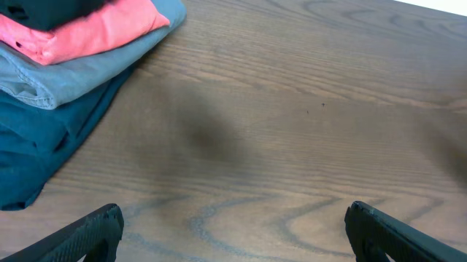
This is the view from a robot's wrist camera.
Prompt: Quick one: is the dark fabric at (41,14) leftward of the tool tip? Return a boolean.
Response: true

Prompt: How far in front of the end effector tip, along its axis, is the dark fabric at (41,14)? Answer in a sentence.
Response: The axial distance from the jaws to the dark fabric at (41,14) is 16.1 cm.

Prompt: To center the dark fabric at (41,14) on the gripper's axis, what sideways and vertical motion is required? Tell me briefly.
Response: It's 17.2 cm to the left and 7.4 cm up.

